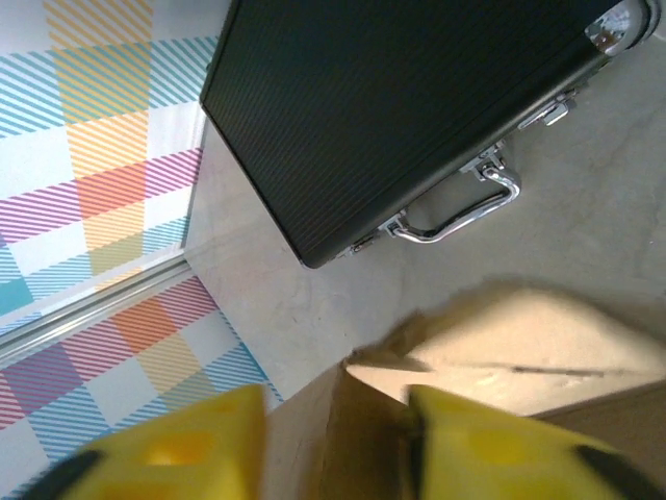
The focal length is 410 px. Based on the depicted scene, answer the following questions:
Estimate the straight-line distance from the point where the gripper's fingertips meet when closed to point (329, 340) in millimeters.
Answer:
454

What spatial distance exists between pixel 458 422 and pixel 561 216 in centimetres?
23.7

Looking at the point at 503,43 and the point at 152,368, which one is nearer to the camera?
the point at 503,43

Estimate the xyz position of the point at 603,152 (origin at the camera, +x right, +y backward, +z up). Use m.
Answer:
(0.158, -0.232, 0.057)

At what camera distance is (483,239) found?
12.27 inches

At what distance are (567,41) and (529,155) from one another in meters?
0.10

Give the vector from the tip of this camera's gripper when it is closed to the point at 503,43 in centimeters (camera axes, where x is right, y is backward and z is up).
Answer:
(7.9, -9.3, 13.1)

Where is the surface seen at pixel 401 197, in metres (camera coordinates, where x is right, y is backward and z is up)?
(0.048, -0.272, 0.036)

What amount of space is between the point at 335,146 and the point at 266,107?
3.03 inches

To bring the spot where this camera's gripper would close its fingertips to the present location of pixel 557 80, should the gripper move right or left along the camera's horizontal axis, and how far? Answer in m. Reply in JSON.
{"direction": "right", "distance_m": 0.099}

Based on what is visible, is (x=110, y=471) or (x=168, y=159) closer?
(x=110, y=471)

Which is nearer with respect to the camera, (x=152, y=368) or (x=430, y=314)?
(x=430, y=314)

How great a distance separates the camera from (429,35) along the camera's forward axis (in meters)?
0.21

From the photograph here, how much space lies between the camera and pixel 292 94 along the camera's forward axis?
30.0cm

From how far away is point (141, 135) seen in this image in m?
0.49

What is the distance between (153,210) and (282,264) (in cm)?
24.5

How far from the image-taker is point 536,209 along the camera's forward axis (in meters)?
0.27

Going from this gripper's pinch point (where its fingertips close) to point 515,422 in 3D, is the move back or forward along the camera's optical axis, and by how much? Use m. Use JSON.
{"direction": "back", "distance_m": 0.021}

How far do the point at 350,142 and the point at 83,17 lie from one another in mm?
255

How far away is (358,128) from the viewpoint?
270 millimetres

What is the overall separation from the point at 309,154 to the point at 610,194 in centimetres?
20.0

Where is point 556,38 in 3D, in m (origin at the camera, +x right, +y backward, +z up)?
(0.096, -0.171, 0.090)

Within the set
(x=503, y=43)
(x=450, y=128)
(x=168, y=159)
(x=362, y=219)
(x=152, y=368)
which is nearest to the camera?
(x=503, y=43)

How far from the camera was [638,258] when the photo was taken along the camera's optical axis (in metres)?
0.24

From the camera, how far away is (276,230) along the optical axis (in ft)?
1.71

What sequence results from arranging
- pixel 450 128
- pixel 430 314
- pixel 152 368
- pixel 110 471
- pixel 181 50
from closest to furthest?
pixel 110 471
pixel 450 128
pixel 430 314
pixel 181 50
pixel 152 368

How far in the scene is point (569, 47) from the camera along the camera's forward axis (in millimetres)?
169
